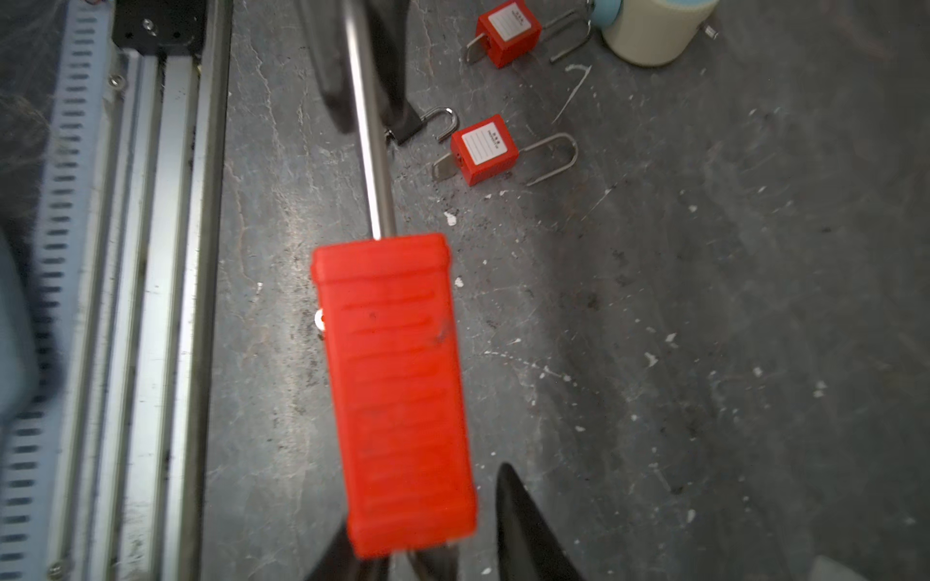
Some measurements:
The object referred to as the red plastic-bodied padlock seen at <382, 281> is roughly 5 cm long.
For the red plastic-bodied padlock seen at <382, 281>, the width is 2 cm.
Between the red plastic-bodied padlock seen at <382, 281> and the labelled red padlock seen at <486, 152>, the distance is 25 cm.
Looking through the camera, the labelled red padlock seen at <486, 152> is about 27 cm away.
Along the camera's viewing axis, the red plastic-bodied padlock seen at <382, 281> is 5 cm out.
